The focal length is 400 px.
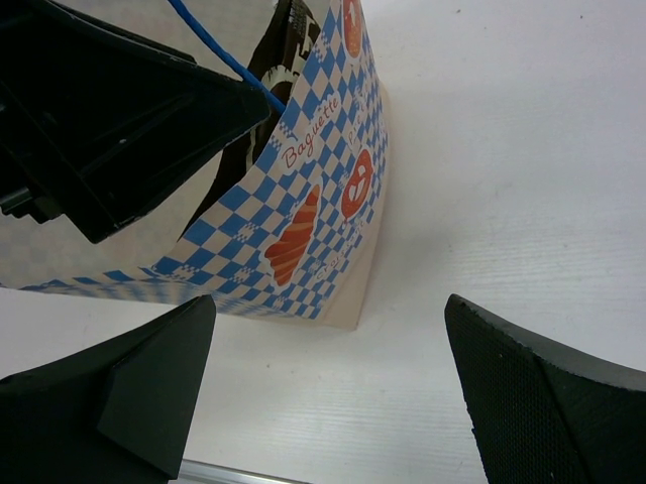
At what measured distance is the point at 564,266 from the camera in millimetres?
356

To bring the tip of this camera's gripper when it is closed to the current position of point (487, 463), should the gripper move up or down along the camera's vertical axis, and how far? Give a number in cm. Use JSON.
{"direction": "down", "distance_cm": 4.3}

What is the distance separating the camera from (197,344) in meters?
0.130

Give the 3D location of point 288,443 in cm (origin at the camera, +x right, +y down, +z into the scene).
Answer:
(-4.6, 21.0, 42.6)

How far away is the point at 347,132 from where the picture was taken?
0.249m

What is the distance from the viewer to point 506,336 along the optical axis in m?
0.099

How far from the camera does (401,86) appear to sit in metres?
0.457

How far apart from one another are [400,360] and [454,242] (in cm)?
13.0

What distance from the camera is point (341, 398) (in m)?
0.413

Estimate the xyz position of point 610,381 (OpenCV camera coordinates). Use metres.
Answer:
(0.047, 0.022, 0.065)

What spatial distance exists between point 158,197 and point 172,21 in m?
0.198

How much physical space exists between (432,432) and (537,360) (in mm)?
330

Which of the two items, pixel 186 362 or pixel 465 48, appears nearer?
pixel 186 362

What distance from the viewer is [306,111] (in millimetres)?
201

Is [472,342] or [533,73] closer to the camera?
[472,342]

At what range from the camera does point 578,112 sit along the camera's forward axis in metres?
0.377

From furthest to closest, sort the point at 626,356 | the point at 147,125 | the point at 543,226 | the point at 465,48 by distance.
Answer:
the point at 465,48
the point at 543,226
the point at 626,356
the point at 147,125

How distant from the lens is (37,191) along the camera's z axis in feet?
0.454

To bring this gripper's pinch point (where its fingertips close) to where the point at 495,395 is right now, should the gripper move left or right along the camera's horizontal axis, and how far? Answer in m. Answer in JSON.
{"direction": "right", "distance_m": 0.045}

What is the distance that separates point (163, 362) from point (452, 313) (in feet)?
0.313

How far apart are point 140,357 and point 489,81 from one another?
0.438 metres

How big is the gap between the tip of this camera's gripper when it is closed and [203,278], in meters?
0.083

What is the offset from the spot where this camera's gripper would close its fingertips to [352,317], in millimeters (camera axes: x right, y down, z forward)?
(23, 52, 255)

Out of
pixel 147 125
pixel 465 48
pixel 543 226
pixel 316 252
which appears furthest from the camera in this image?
pixel 465 48

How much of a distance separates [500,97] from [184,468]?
0.549 m

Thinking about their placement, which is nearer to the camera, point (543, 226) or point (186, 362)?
point (186, 362)

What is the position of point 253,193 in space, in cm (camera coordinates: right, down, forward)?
(-3.7, -2.6, 18.9)
